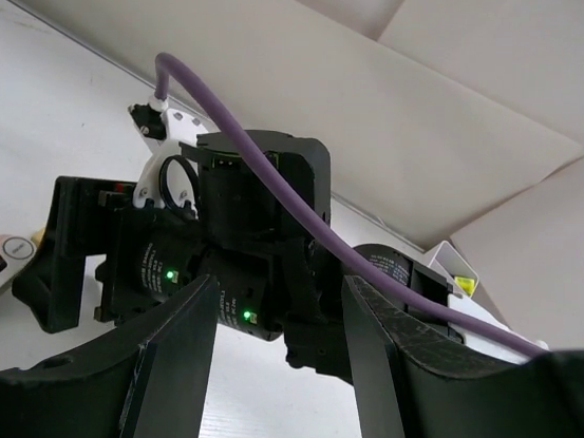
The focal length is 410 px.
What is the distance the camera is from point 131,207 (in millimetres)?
259

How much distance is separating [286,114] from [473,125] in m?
0.360

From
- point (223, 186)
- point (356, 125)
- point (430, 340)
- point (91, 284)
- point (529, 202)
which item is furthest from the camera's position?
point (529, 202)

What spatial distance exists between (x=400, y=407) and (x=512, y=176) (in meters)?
0.965

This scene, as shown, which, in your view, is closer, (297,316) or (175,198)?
(297,316)

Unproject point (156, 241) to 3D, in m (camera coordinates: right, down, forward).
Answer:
(-0.085, 0.014, 0.259)

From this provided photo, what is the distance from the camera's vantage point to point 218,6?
0.599 metres

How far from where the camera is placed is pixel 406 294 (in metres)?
0.202

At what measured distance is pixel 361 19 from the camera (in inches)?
24.92

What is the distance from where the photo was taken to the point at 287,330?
0.214 metres

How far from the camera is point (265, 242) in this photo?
21.3cm

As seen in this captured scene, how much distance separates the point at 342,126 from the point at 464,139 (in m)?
0.251

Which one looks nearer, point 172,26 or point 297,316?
point 297,316

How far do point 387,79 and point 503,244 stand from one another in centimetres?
48.3

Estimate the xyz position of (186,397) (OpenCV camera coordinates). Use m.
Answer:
(-0.027, 0.046, 0.104)

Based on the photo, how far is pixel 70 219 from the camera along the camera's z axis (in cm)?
24.2

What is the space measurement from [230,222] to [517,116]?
2.504ft

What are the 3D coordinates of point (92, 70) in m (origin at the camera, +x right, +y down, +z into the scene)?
(-0.267, -0.199, 0.560)

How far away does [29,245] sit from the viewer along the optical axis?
325mm

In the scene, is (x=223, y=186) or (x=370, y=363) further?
(x=223, y=186)

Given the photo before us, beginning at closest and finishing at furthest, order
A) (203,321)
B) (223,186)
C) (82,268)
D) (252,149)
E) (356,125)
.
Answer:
(203,321)
(252,149)
(223,186)
(82,268)
(356,125)

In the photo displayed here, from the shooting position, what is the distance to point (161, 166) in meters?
0.267

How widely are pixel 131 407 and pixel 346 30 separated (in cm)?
65.8
